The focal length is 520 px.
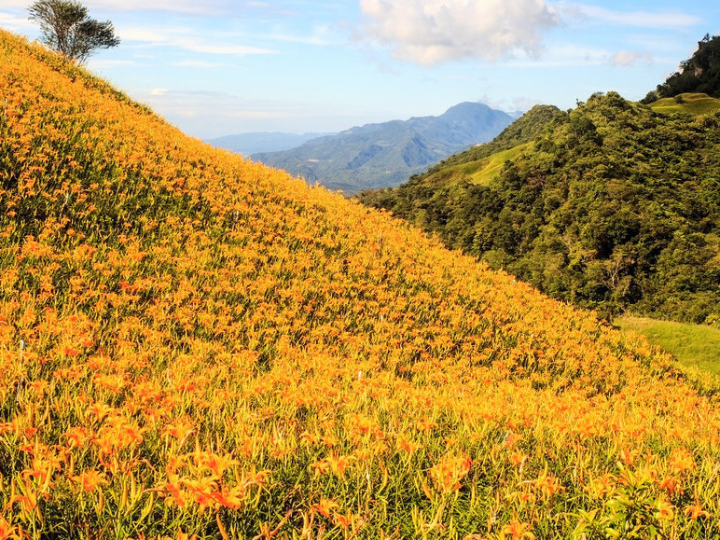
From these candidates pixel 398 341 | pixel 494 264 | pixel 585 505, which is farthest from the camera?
pixel 494 264

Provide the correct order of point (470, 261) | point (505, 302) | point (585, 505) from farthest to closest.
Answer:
1. point (470, 261)
2. point (505, 302)
3. point (585, 505)

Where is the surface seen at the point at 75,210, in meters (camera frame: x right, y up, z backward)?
(-4.50, 0.96, -8.39)

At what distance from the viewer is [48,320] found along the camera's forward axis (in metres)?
5.17

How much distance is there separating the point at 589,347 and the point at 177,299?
7.50 meters

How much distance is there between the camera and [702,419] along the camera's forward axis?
4.33m

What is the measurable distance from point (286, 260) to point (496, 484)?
22.7ft

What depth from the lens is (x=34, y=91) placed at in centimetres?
1169

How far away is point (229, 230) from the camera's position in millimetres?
9474

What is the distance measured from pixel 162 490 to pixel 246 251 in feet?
22.8

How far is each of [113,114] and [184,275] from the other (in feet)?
24.6

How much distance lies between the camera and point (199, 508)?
2.03 meters

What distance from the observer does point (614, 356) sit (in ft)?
32.1

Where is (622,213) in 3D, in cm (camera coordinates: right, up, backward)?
(3062, 665, -5907)

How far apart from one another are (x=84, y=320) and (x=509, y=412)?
4.22 meters

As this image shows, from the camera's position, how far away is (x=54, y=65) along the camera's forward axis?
16.6 m

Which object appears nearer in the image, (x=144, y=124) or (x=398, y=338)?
(x=398, y=338)

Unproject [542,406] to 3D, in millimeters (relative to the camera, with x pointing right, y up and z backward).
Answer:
(1597, -1181, -4551)

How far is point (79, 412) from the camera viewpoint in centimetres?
308

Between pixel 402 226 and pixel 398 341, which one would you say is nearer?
pixel 398 341

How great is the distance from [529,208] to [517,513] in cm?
7783

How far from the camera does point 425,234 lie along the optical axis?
1489 cm

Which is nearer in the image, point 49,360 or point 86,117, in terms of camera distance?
point 49,360
